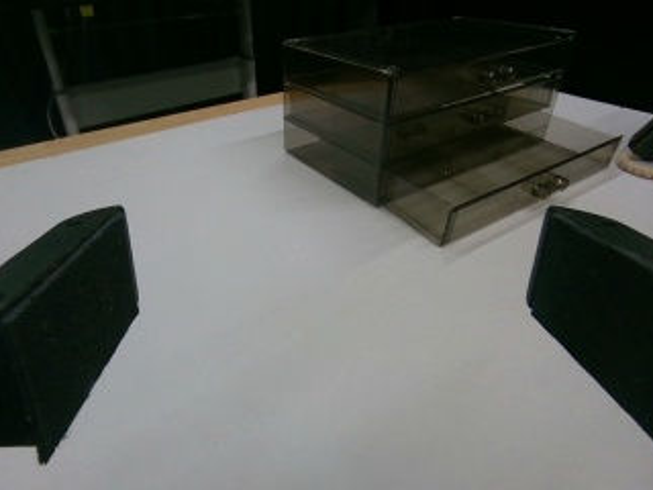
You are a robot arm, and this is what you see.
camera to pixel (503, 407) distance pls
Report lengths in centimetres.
From the lens, pixel (503, 407) is about 21.3cm away.
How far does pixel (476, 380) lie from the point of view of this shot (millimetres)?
The distance between the lens and pixel (476, 380) is 225mm.
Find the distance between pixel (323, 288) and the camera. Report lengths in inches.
Relative to the camera, pixel (323, 288) sits at a depth of 11.1in.
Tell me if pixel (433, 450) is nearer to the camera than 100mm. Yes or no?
No
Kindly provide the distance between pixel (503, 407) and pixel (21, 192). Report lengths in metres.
The estimated distance from pixel (21, 192) to pixel (503, 407) is 0.417m.
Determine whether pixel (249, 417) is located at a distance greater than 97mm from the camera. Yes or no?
Yes
